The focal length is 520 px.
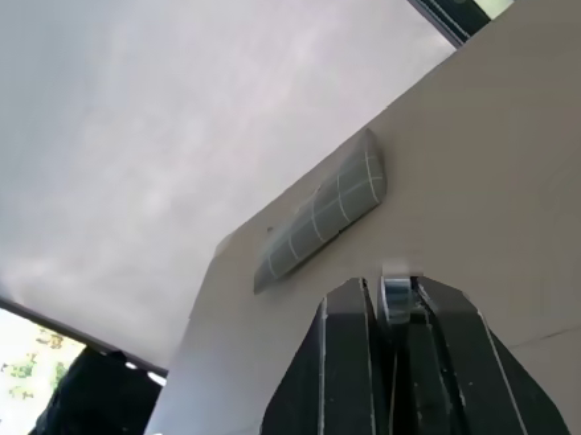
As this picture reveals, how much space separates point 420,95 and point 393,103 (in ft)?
0.17

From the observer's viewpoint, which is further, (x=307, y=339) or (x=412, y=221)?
(x=412, y=221)

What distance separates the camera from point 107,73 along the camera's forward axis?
928mm

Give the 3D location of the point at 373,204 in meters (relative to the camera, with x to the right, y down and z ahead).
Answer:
(0.087, -0.013, 0.542)

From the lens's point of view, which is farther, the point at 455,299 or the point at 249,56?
the point at 249,56

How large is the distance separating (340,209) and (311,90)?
395 mm

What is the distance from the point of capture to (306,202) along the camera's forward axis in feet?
1.96

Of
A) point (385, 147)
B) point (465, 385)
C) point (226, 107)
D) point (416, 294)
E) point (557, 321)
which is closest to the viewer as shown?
point (465, 385)

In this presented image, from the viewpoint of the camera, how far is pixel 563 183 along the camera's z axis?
0.34m

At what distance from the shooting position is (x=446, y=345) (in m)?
0.07

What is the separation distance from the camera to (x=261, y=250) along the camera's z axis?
66.1cm

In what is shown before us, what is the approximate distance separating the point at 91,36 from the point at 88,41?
1.4cm

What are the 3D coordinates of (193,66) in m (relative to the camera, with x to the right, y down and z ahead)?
(-0.158, -0.248, 0.902)

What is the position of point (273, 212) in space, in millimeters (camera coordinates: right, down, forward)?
(-24, -7, 791)

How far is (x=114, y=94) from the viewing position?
3.132ft

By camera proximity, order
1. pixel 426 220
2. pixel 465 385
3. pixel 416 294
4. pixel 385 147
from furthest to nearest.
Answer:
pixel 385 147 > pixel 426 220 > pixel 416 294 > pixel 465 385

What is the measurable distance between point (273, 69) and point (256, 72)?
30 millimetres

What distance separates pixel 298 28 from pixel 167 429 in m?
0.62

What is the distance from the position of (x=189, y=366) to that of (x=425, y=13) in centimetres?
60.3

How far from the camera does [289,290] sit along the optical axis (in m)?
0.61

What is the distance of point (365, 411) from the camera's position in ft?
0.20

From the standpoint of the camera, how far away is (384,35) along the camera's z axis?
0.81 meters
